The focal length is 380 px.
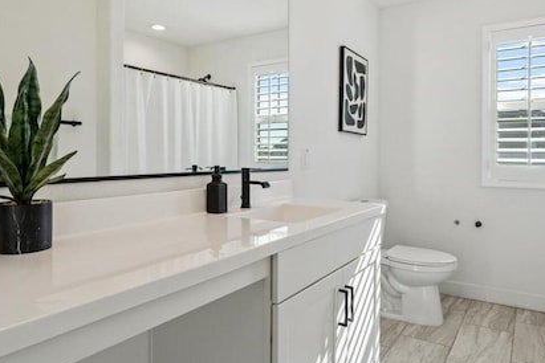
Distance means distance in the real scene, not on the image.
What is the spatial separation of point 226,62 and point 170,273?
44.5 inches

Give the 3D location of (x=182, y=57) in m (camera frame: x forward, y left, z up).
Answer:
(1.49, 0.35, 0.49)

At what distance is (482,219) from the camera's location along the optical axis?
2.82 meters

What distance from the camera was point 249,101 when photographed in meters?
1.80

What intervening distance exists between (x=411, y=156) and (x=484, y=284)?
3.50ft

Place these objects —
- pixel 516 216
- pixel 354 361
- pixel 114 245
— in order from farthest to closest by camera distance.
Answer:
pixel 516 216 > pixel 354 361 > pixel 114 245

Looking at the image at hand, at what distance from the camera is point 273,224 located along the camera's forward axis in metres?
1.30

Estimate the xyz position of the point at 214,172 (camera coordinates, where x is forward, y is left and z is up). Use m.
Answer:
(1.59, 0.24, 0.04)

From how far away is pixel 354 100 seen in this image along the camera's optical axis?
8.77ft

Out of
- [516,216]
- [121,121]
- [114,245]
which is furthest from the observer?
[516,216]

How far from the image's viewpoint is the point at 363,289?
165 centimetres

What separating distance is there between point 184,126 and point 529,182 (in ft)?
7.96

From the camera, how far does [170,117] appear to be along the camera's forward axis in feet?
4.83

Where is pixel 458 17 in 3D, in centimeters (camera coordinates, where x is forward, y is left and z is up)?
(280, -142, 125)

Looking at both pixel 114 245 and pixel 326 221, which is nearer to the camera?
pixel 114 245

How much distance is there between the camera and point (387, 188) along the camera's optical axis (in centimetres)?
320

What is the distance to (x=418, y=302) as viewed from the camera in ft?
8.11

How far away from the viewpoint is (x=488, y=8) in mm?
2693

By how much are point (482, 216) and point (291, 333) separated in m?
2.23

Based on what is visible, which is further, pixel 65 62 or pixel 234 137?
pixel 234 137

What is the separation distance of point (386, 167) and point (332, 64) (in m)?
1.16

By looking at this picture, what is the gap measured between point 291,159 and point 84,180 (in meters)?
1.10

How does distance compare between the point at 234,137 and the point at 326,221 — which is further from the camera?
the point at 234,137
